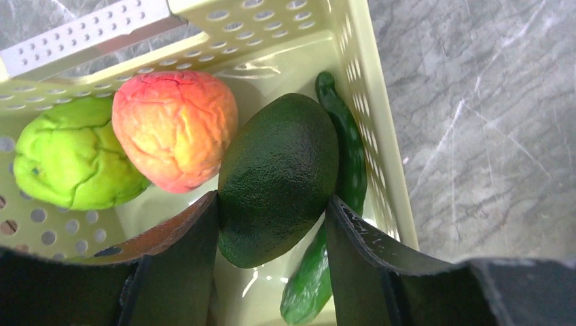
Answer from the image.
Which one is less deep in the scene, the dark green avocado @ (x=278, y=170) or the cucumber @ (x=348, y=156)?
The nearer one is the dark green avocado.
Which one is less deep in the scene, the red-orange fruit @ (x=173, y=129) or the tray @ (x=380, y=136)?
The nearer one is the tray.
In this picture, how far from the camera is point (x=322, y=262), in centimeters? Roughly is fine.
It's about 18 centimeters away.
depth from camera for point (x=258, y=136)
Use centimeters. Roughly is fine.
Point (x=258, y=136) sits about 13 centimeters away.
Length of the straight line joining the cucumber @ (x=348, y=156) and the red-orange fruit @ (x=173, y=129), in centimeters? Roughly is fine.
I'd say 9 centimeters.
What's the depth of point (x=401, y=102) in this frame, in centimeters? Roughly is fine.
Its depth is about 17 centimeters.
